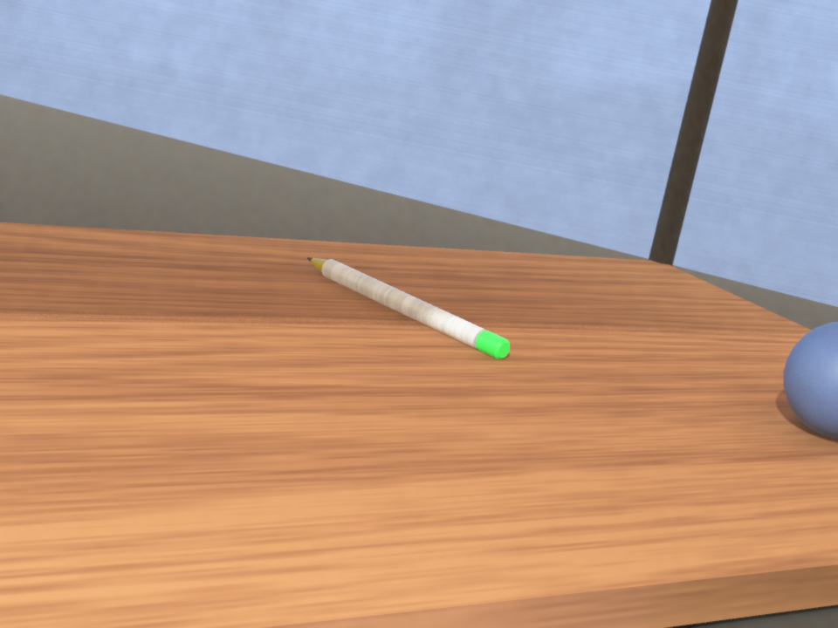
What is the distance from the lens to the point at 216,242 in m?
0.53

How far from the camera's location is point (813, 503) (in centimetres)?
36.9

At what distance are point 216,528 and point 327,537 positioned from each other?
0.083ft

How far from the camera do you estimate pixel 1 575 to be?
248 mm

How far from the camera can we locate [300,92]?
273.2cm

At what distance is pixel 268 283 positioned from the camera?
1.600 feet

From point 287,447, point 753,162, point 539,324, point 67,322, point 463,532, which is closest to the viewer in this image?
point 463,532

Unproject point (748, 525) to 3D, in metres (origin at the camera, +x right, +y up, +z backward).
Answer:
(0.089, -0.057, -0.344)

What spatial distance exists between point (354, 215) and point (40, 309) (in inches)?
12.56

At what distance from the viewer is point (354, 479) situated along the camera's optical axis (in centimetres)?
32.5

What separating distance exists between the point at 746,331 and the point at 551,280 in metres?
0.09

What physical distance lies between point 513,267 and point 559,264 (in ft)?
0.11

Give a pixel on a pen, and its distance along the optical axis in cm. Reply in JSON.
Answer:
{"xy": [415, 308], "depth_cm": 47.2}

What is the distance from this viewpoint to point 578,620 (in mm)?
290

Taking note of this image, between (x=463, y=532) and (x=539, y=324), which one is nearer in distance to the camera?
(x=463, y=532)

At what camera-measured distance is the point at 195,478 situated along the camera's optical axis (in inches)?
12.10

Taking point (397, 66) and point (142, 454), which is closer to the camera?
point (142, 454)

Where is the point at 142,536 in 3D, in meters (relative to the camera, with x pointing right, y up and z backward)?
(-0.059, -0.048, -0.274)
